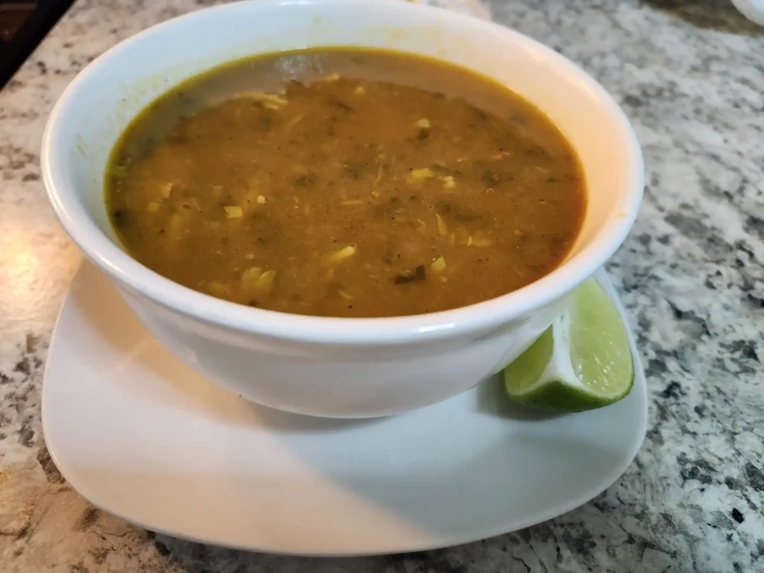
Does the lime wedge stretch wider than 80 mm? no
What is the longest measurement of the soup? 118 mm
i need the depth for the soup 257 mm
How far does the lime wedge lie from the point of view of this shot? 253 mm
